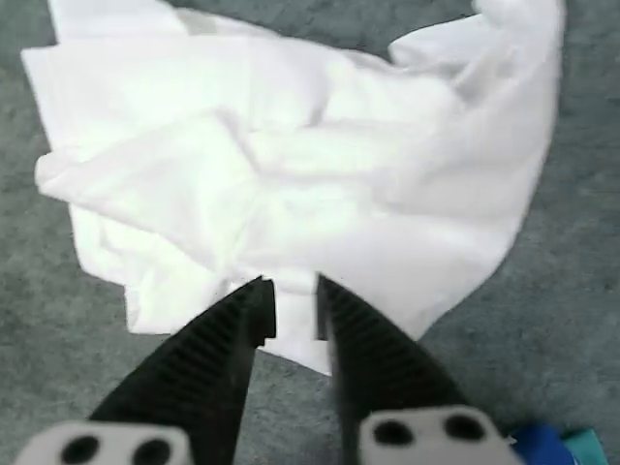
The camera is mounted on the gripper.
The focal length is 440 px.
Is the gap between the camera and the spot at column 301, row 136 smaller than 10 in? yes
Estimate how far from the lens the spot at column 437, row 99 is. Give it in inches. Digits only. 7.6
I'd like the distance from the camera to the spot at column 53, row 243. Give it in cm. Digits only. 22.6
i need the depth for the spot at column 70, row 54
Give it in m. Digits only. 0.194
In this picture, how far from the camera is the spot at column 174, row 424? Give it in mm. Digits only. 79
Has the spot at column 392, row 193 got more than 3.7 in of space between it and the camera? yes
